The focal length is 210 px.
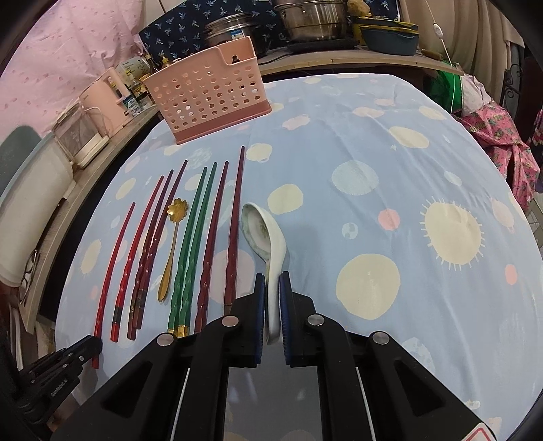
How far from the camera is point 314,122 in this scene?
26.2 centimetres

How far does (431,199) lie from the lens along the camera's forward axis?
15.0cm

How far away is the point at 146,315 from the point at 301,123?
0.980 ft

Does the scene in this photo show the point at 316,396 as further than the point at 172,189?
No

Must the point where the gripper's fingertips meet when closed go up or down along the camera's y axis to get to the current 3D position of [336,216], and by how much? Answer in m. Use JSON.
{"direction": "up", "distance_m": 0.046}

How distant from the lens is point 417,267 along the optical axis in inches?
4.90

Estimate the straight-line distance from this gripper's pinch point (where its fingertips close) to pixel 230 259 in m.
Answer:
0.05

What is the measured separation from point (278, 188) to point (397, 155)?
13.7 cm

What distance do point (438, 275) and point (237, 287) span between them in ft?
0.51

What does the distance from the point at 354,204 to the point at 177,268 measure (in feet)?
0.56

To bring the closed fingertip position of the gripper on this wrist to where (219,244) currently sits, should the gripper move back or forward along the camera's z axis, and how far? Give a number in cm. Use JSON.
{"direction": "forward", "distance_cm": 5.5}

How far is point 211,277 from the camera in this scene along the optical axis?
0.17 metres

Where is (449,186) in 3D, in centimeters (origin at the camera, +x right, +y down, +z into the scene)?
(17.6, -4.1, 15.1)

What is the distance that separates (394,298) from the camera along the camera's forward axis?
0.390 ft

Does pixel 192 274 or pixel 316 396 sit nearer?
pixel 316 396

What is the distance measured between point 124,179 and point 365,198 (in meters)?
0.41

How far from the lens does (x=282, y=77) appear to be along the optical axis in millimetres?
522

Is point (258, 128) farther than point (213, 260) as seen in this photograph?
Yes

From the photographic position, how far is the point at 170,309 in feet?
0.52

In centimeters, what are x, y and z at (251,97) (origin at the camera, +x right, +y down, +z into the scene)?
(-3.5, -21.6, 30.1)

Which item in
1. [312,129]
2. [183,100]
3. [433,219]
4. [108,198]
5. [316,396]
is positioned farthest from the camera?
[108,198]

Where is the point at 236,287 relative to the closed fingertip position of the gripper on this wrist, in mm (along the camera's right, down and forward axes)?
(-29, 9, 26)

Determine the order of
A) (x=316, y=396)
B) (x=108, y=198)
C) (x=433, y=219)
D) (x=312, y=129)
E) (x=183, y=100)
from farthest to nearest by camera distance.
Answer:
1. (x=108, y=198)
2. (x=183, y=100)
3. (x=312, y=129)
4. (x=433, y=219)
5. (x=316, y=396)

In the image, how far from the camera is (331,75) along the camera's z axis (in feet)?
1.30

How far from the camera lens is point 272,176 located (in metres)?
0.22

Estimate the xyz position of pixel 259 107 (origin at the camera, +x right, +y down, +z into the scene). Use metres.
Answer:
(-0.022, -0.205, 0.317)

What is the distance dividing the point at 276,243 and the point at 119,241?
0.23m
